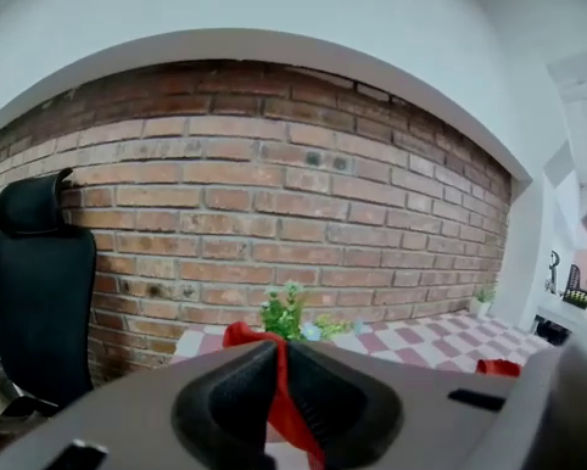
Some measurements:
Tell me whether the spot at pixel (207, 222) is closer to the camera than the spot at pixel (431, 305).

yes

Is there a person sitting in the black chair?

No, it's empty.

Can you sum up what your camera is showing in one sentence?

My dark gripper fingers are at a piece of red, cloth-like material near a checkered surface with a leafy plant, with a brick wall and a black high-backed chair behind.

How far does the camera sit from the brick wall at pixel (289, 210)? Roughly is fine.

17 inches

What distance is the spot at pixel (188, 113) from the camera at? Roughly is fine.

15 inches

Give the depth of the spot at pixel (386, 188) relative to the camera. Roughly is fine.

19 inches

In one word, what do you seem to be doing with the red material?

Grasping

